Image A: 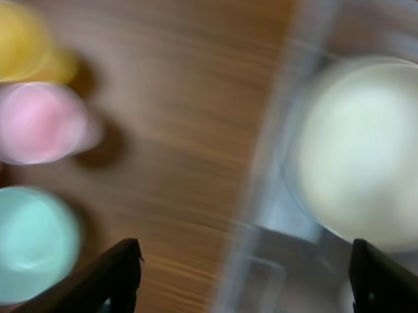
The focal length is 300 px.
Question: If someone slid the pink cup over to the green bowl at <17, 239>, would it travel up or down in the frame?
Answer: down

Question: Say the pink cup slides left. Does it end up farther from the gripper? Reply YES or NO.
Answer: YES

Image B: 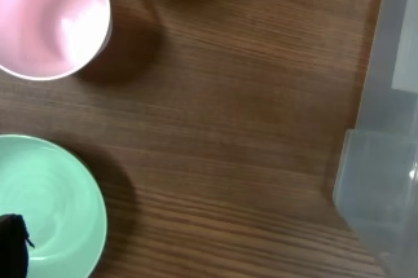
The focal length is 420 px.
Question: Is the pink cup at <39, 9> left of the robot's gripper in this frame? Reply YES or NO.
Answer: YES

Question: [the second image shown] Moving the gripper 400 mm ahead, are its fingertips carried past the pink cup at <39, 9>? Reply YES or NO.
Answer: YES

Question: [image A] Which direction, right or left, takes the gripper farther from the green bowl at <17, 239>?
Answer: right

